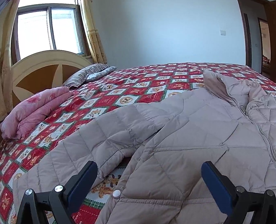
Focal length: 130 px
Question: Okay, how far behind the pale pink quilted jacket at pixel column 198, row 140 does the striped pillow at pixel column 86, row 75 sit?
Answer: approximately 103.4 centimeters

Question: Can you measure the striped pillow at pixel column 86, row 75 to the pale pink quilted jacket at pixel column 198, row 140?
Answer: approximately 129.4 centimeters

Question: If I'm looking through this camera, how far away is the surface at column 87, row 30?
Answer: approximately 149.3 centimeters

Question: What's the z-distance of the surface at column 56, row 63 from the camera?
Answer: approximately 113.4 centimeters

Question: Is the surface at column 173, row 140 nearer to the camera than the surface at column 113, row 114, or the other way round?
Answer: the surface at column 173, row 140

